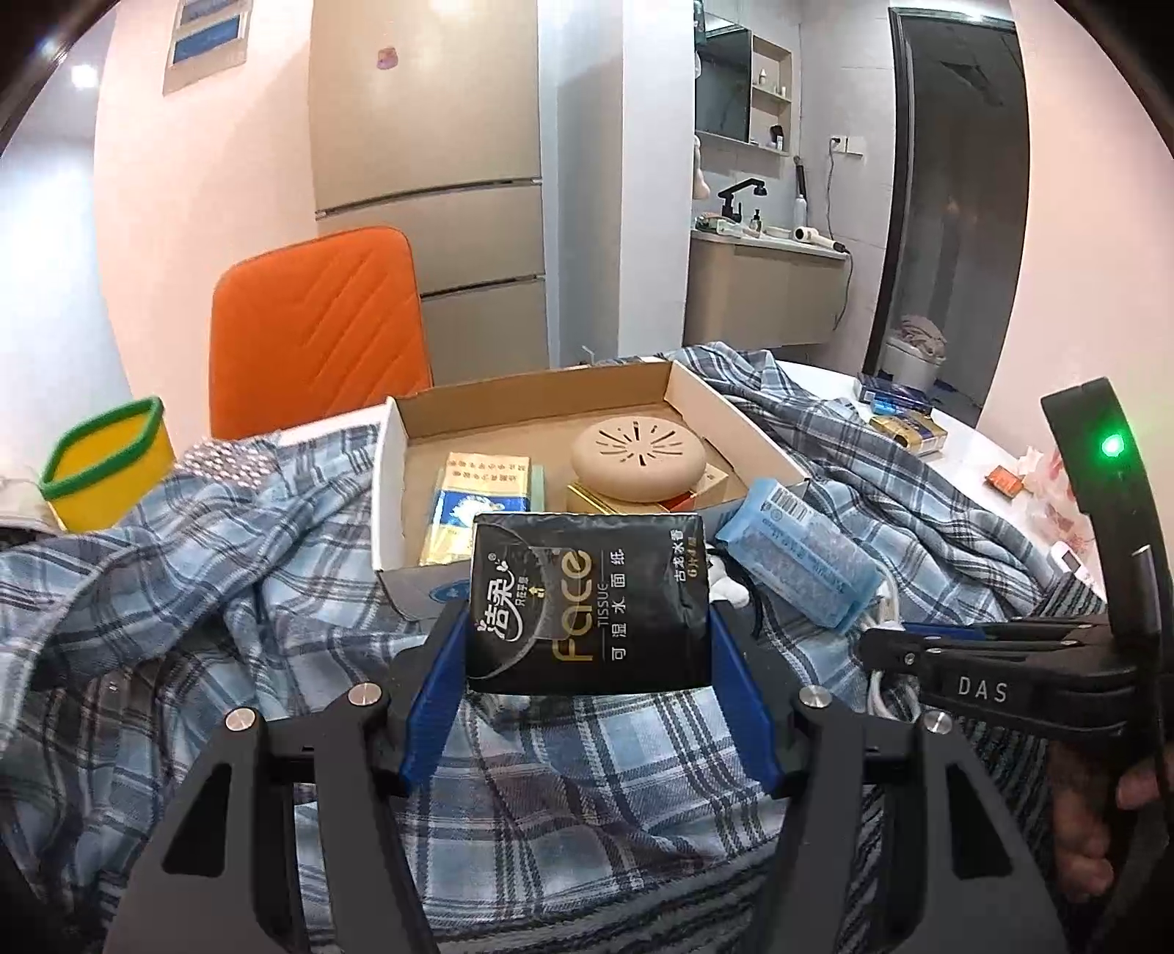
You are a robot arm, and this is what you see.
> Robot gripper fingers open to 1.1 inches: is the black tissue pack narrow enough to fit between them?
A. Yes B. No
B
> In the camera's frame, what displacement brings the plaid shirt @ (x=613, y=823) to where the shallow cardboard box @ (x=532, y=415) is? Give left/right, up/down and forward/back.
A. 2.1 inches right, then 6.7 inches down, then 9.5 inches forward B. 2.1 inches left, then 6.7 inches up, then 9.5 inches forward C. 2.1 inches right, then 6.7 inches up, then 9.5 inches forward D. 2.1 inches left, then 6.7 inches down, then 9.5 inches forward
B
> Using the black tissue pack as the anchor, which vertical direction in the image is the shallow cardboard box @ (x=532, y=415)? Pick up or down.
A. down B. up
B
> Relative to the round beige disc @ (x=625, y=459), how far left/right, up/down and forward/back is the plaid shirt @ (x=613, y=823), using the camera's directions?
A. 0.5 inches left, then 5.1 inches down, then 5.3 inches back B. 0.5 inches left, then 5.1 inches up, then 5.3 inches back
A
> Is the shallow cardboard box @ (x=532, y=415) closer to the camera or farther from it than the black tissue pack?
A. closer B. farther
B
